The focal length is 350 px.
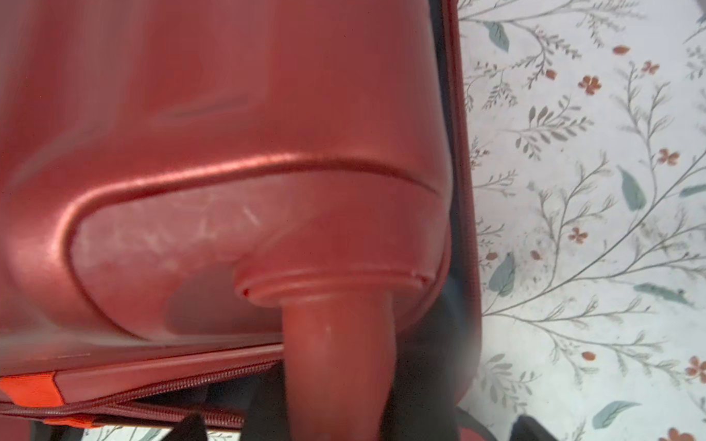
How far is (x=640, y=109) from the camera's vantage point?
0.273 metres

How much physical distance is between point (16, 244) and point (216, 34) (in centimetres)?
5.4

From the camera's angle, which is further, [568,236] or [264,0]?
[568,236]

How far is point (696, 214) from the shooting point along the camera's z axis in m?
0.240

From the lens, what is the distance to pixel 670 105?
269mm

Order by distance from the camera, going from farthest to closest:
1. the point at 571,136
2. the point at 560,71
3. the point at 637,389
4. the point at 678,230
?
the point at 560,71 > the point at 571,136 > the point at 678,230 > the point at 637,389

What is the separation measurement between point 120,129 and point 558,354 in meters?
0.269

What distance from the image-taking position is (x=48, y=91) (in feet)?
0.245

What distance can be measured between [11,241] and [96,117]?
27 millimetres

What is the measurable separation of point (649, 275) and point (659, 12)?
0.702ft

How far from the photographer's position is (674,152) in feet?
0.843

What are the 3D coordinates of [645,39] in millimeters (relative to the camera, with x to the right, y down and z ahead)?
(243, -139, 291)

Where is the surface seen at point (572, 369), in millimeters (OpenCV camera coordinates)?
(150, 95, 227)

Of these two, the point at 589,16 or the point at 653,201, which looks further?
the point at 589,16

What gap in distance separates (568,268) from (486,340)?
0.078m

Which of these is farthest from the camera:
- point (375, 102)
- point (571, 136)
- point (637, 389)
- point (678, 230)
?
point (571, 136)

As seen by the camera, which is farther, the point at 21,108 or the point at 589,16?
the point at 589,16

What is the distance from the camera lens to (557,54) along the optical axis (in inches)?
12.02

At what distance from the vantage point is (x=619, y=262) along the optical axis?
24.2 centimetres

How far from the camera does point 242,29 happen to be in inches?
2.82

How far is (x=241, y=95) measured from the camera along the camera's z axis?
6.6 centimetres

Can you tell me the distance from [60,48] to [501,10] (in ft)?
1.178

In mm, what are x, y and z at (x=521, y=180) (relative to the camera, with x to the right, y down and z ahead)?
(135, -29, 278)
